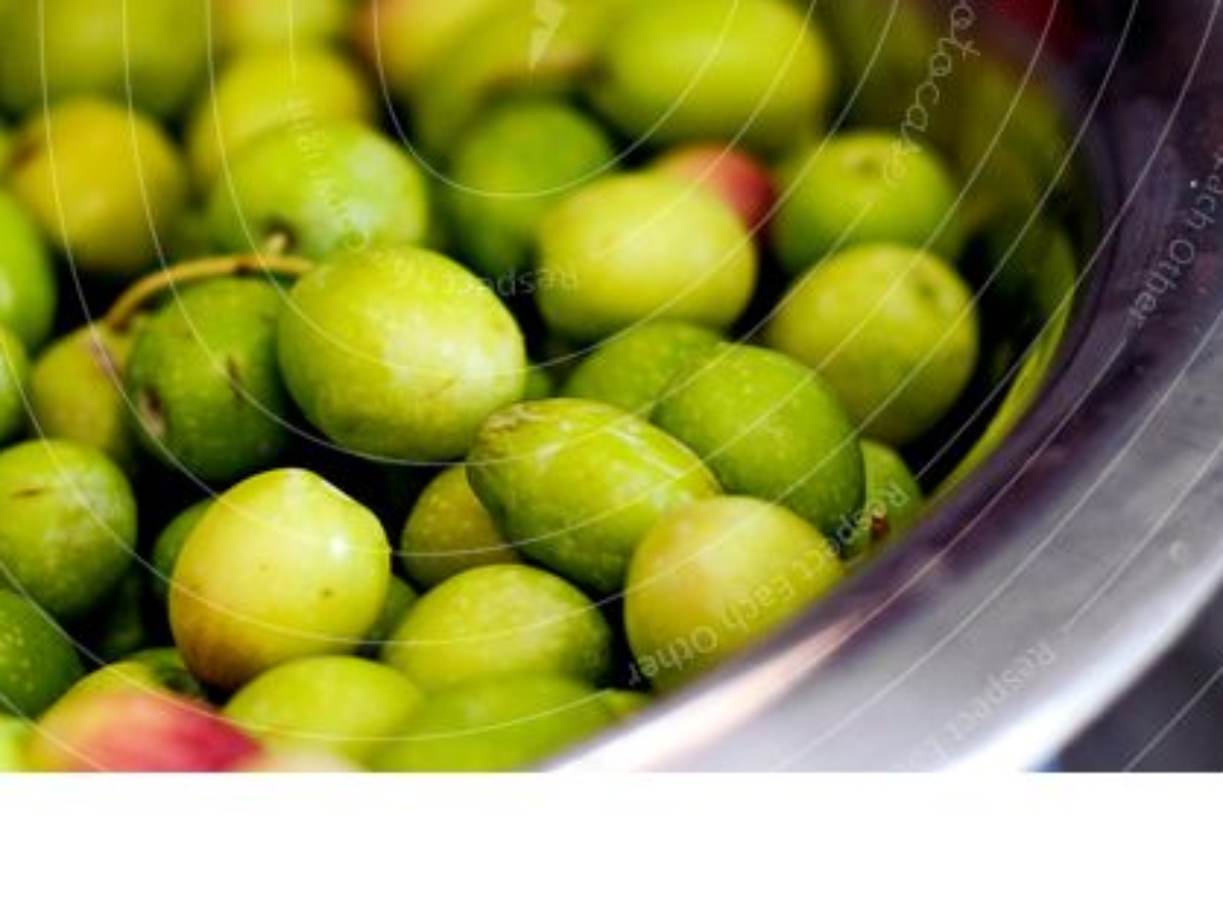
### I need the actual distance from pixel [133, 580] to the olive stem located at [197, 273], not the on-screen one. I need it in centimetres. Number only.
2.8

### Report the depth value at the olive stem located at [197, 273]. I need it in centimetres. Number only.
28.0

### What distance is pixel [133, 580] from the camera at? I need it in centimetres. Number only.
26.4

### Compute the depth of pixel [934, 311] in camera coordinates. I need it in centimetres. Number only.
27.4

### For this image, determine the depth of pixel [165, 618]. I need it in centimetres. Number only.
26.4

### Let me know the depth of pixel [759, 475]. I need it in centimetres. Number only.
26.0

